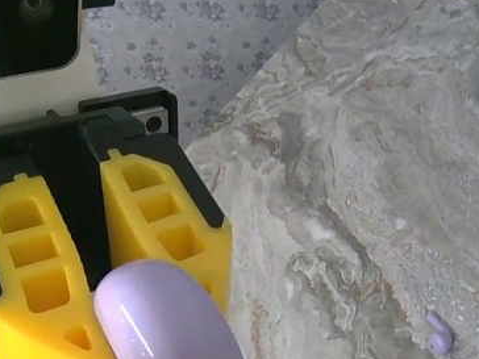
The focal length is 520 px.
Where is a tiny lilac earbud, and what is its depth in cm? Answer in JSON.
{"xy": [441, 341], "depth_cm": 35.7}
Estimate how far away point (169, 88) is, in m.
0.757
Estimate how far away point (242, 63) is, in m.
0.772
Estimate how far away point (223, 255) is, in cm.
13.1
